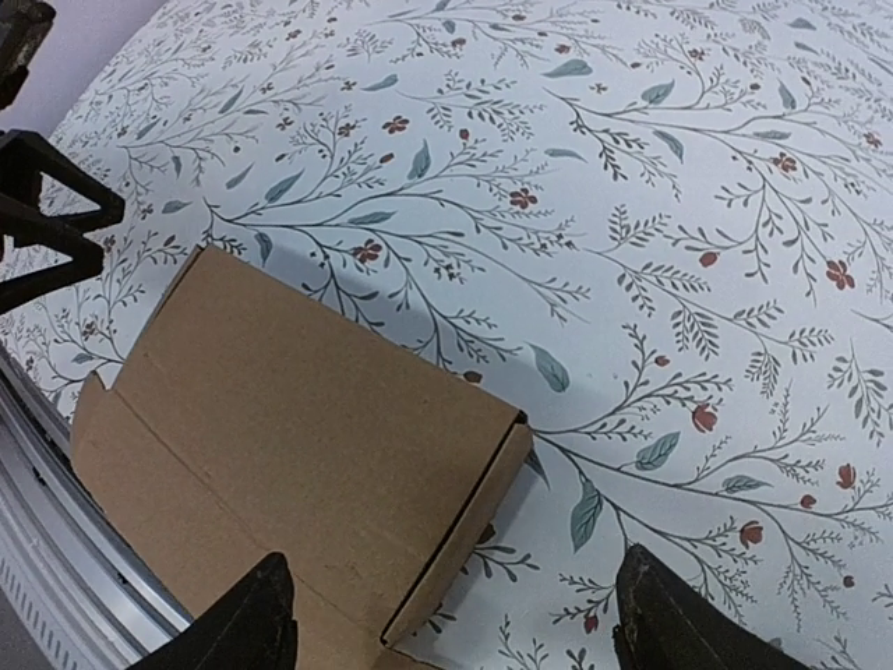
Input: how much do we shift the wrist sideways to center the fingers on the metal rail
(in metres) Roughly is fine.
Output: Should be 0.23 meters to the left.
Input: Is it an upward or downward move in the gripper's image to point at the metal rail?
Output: Down.
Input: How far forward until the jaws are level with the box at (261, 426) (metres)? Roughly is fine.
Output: 0.08 meters or so.
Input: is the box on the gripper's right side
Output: no
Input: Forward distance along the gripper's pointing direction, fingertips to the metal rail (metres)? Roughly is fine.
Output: About 0.05 meters, forward only.
